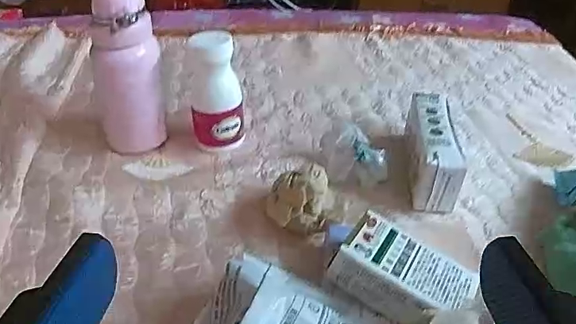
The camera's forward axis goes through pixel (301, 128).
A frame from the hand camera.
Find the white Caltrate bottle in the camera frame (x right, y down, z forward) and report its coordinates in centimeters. (-7.3, 0.6, 44.7)
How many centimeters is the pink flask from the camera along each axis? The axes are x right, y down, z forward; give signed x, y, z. (-15.1, -5.8, 41.2)
